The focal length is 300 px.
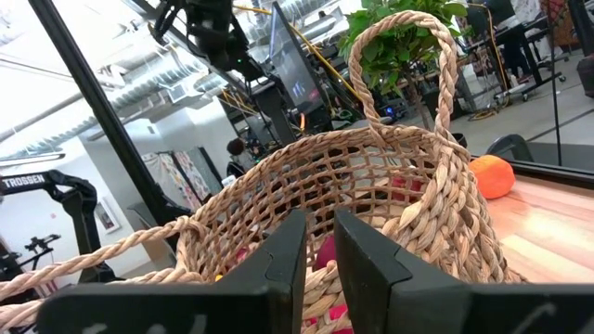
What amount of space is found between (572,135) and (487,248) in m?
3.061

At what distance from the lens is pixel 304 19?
4.832m

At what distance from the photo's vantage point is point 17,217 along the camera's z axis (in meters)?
4.489

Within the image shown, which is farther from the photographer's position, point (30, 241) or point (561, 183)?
point (30, 241)

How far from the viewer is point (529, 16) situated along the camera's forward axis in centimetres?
348.9

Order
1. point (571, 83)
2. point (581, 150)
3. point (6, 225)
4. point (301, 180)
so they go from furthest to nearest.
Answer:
point (6, 225) → point (571, 83) → point (581, 150) → point (301, 180)

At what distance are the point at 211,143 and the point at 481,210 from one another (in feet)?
17.260

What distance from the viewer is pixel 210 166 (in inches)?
205.30

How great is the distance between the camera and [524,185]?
1.654 feet

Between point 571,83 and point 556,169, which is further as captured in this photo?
point 571,83

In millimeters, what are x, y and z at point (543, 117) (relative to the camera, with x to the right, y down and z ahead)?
(2531, -530, 2973)

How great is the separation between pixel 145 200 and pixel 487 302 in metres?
0.778

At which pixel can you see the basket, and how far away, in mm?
(372, 186), 382 mm

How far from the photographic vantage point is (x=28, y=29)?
300.1cm

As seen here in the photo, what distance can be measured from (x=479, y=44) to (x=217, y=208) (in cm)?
444.3

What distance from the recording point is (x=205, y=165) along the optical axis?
17.048 ft

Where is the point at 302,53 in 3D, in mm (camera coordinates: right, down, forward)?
(30, -411, 1046)

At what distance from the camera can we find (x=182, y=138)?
5.118 m
